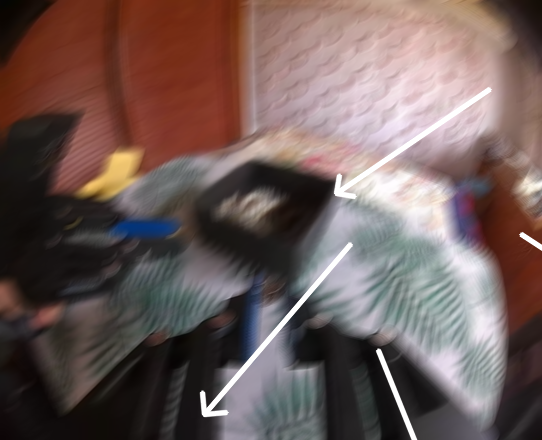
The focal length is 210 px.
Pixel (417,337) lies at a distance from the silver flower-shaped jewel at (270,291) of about 15.8 cm.
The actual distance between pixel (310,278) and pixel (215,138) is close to 123.7 cm.
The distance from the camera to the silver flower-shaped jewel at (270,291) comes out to 12.2 cm.
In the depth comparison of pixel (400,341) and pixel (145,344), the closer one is pixel (145,344).
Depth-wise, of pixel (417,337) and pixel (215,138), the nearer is pixel (417,337).
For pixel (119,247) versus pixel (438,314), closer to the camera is pixel (119,247).
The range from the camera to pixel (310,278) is 20.5 cm.
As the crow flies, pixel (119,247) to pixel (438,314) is 29.7 cm.
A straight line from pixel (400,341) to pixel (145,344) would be 19.8 cm long.
